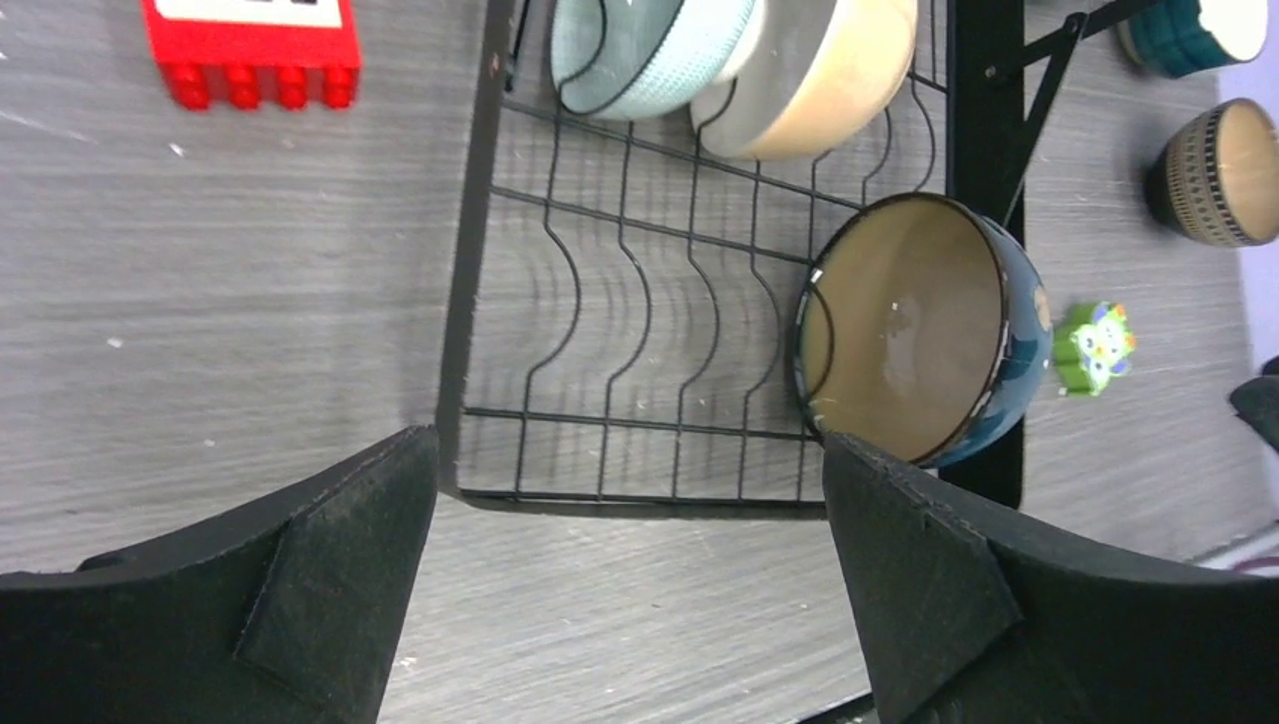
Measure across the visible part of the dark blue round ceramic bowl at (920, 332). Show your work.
True size: about 12.1 cm
Edges: (801, 293), (1047, 364)
Size in the image = sqrt((1047 - 801)^2 + (364 - 293)^2) = 256 px
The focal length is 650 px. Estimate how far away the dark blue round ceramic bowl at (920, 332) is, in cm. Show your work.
Depth = focal length * true size / size in the image = 650 * 12.1 / 256 = 30.7 cm
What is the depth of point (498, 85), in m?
0.222
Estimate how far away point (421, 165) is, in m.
0.273
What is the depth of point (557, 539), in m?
0.288
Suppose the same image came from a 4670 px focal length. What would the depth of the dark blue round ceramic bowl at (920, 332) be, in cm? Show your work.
Depth = focal length * true size / size in the image = 4670 * 12.1 / 256 = 220.7 cm
